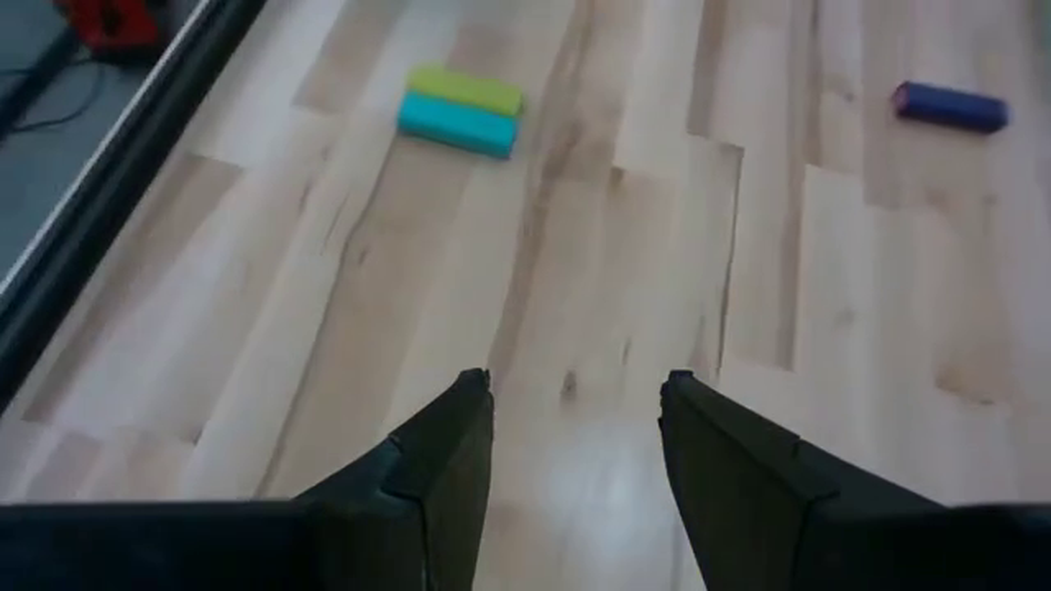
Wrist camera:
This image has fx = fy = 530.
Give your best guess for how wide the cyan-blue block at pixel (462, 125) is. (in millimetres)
I'd put it at 27 millimeters.
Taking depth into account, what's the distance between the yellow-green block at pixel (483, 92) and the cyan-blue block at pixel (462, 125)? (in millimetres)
They're about 31 millimeters apart.
